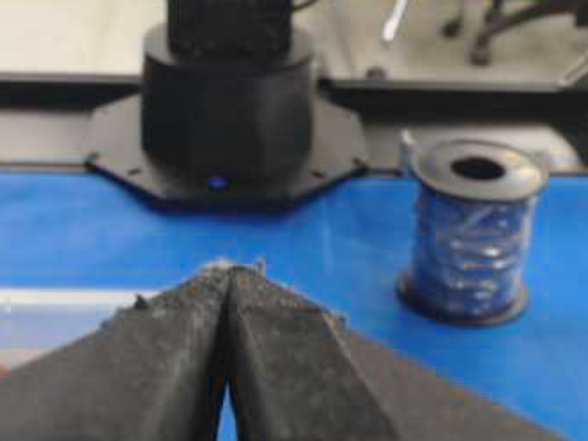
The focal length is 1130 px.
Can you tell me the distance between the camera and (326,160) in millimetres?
733

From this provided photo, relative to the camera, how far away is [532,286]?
652mm

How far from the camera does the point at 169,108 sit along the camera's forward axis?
26.88 inches

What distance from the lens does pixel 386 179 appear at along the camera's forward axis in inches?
28.55

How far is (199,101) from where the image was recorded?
67.2 centimetres

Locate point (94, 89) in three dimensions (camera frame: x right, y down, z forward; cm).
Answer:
(-14.2, -9.4, 80.1)

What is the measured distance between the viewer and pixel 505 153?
621mm

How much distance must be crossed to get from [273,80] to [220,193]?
7.5cm

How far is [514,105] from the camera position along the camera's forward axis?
875 millimetres

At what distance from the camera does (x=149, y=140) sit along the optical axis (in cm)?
71.3

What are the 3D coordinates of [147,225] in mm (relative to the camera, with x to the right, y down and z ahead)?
(-86, 3, 660)

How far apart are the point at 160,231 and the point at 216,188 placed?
0.050 meters

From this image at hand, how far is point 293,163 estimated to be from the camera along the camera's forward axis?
0.715m

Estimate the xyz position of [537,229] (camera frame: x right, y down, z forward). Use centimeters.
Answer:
(15.0, 0.6, 70.7)
